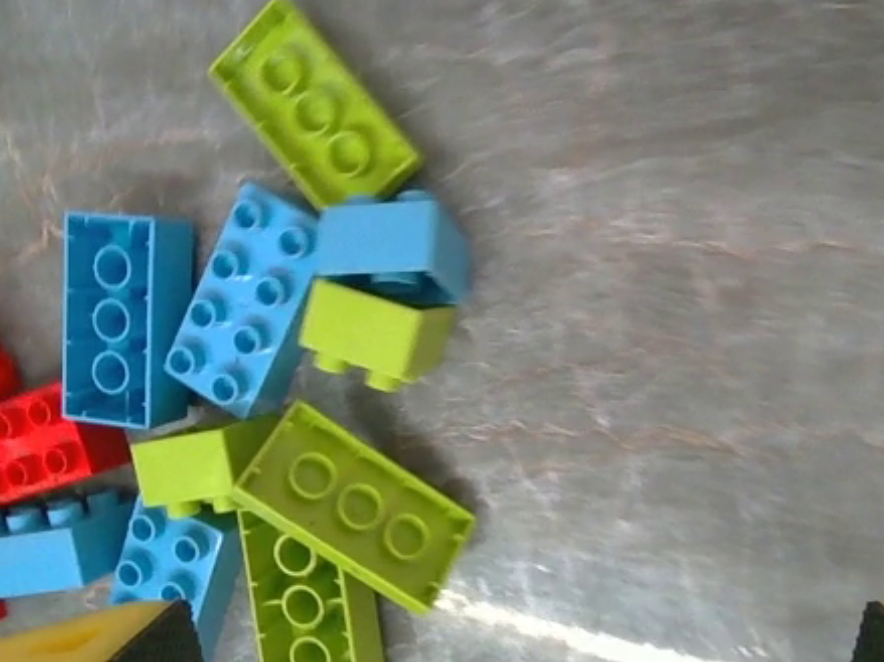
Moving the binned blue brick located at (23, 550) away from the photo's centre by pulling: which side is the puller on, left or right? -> left
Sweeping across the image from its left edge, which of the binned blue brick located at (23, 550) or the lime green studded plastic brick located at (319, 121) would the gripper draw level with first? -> the binned blue brick
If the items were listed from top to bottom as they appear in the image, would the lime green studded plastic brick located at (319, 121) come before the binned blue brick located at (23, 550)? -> yes
